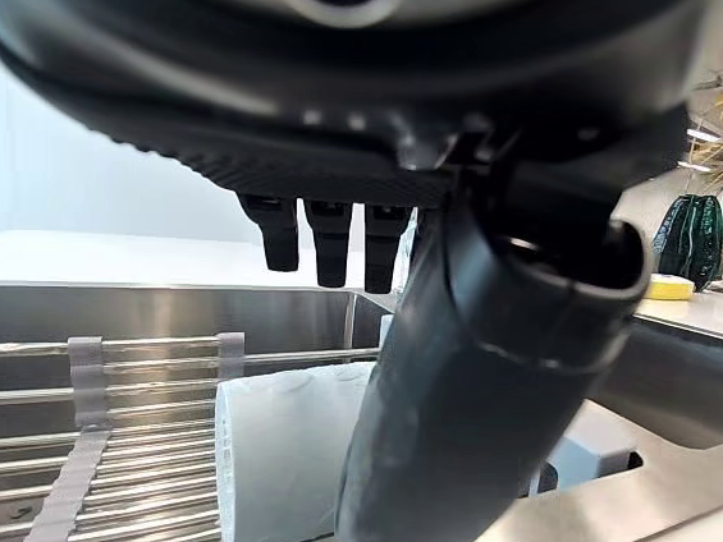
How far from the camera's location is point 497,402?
0.193 feet

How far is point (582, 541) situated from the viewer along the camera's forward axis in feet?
0.325

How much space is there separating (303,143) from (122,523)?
237mm

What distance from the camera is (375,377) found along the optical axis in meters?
0.077

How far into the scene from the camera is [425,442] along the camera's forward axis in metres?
0.066

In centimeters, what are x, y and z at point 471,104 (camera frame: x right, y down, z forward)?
(1.5, -2.2, 5.2)

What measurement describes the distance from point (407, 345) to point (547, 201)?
32 mm

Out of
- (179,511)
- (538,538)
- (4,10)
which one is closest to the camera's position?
(4,10)

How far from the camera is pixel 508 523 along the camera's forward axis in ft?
0.338

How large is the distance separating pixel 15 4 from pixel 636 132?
76mm

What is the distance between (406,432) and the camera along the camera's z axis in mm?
67

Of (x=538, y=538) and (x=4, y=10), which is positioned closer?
(x=4, y=10)

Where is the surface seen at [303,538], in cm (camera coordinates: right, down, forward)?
(-1.5, 7.2, 10.4)

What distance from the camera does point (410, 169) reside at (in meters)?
0.066

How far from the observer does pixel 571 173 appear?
5.3 centimetres

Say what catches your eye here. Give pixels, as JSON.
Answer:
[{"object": "white cup", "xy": [284, 459]}]

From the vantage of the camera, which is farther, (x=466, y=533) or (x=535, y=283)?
(x=466, y=533)
